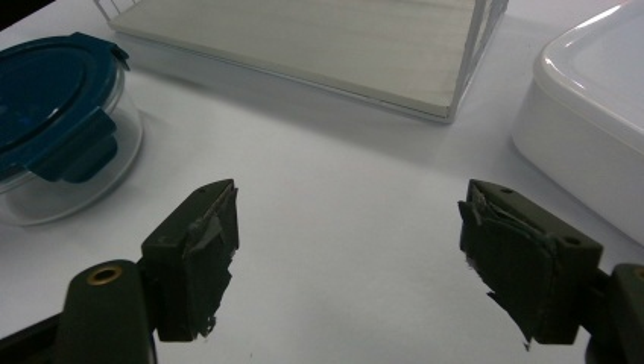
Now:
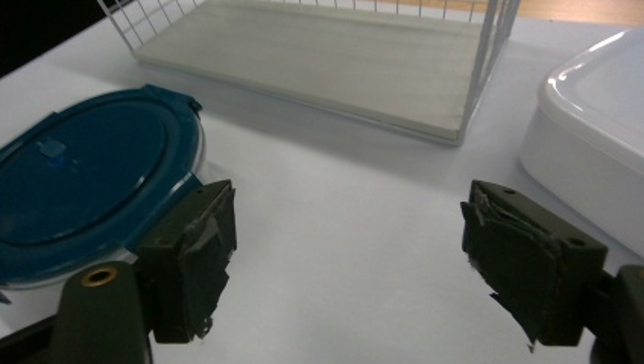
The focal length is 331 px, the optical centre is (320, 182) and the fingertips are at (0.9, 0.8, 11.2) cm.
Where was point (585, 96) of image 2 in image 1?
[583, 71]
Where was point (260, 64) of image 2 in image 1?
[244, 36]
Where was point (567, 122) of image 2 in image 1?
[563, 98]
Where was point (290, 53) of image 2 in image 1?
[276, 26]
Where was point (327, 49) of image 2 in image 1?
[315, 21]
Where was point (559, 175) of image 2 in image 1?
[553, 154]
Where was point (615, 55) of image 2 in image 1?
[612, 29]
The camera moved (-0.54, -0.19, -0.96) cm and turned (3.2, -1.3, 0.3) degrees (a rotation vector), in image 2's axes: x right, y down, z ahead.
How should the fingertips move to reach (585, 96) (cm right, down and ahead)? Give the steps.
In image 1: (583, 71)
Lens distortion: small
Without the rotation = (583, 71) rotated by (-3.2, 1.3, -0.3) degrees = (590, 88)
Shift in y = 88 - 96 = -8 px, too small to triangulate
Depth by eye ~ 18.0 cm
Right of the camera ~ 14.6 cm
Down from the camera ~ -4.8 cm
Offset = (right, down, depth) - fingertips = (14.6, -4.8, 18.0) - (0.9, 0.8, 11.2) = (13.7, -5.6, 6.8) cm
Is that point where the fingertips would close? no
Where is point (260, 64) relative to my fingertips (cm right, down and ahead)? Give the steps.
In image 1: (244, 36)
Lens distortion: small
Without the rotation = (244, 36) rotated by (-3.2, 1.3, -0.3) degrees = (253, 59)
Shift in x = 253 - 260 = -7 px, too small to triangulate
Depth by eye ~ 33.3 cm
Right of the camera = (x - centre x) * depth / focal length = (260 - 320) * 33.3 / 331 = -6.0 cm
Down from the camera = (y - centre y) * depth / focal length = (64 - 182) * 33.3 / 331 = -11.9 cm
Offset = (right, down, depth) - fingertips = (-6.0, -11.9, 33.3) - (0.9, 0.8, 11.2) = (-6.9, -12.7, 22.1) cm
Is that point where the fingertips would close? no
